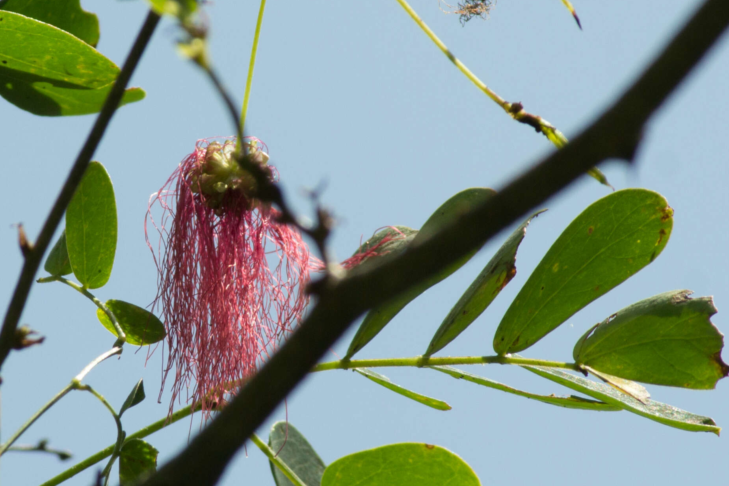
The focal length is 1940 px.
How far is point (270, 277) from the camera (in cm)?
33.3
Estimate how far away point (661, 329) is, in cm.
27.7
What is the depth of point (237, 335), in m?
0.325
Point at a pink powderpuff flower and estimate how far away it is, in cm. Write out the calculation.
Location: (222, 274)
Edge pixels: (216, 406), (226, 141)
Apparent size = √((226 - 216)² + (406 - 141)²) = 265 px
Real size ≈ 4.5 cm
Distance from the camera = focal length × real size / apparent size = 1940 × 4.5 / 265 = 32.9 cm
